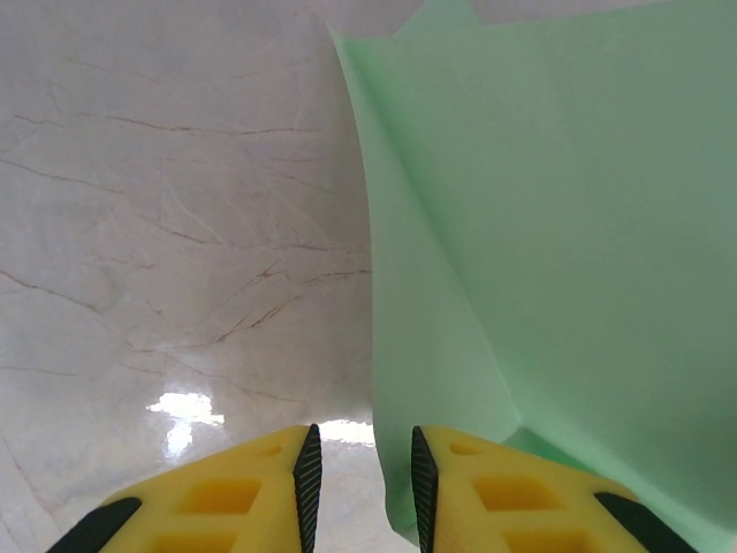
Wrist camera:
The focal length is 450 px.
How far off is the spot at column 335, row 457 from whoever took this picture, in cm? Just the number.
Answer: 11.6
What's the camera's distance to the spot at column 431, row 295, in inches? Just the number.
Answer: 4.3
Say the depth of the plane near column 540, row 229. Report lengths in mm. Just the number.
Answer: 109
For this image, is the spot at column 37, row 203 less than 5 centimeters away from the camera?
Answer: No.
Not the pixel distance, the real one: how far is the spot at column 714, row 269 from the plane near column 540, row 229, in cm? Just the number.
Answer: 5.1
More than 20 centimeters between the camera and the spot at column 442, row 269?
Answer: No.
